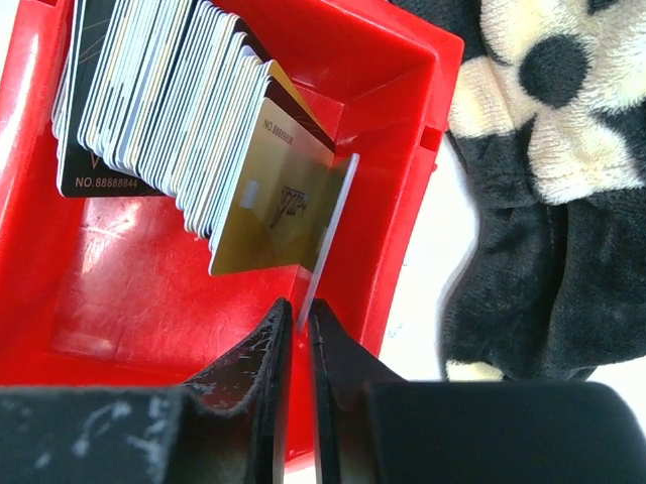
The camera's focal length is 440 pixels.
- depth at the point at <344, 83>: 0.172 m.
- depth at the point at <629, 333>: 0.183 m.
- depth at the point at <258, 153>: 0.128 m.
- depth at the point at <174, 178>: 0.119 m.
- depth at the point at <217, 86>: 0.120 m.
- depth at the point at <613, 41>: 0.131 m.
